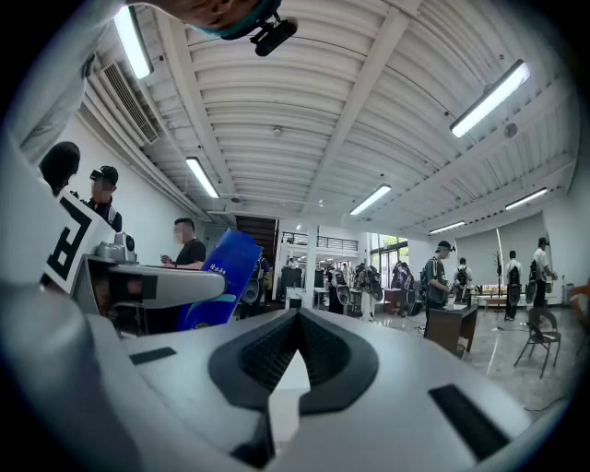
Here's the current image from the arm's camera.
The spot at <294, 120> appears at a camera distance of 138.9 cm.
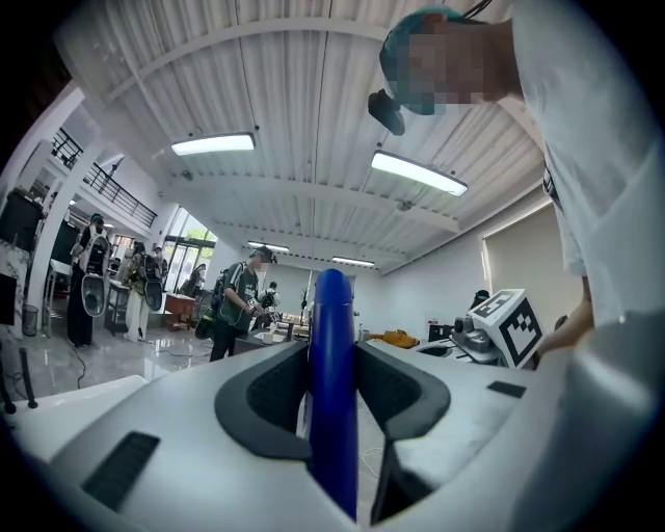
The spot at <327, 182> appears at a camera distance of 218.0 cm.
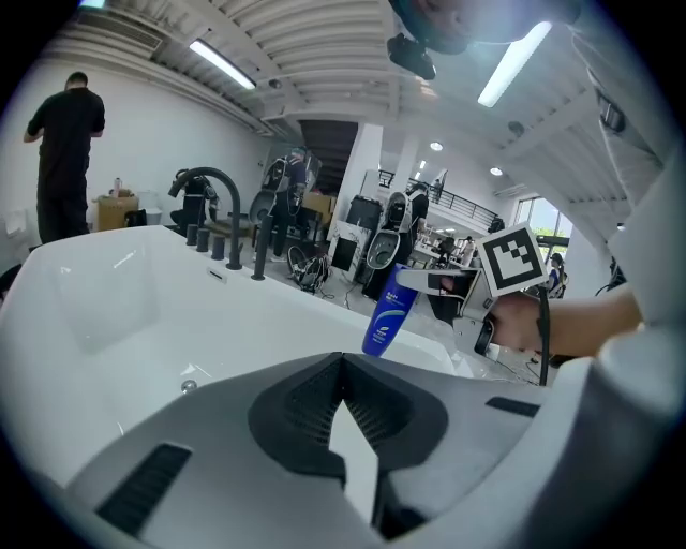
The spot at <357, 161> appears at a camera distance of 269.6 cm.
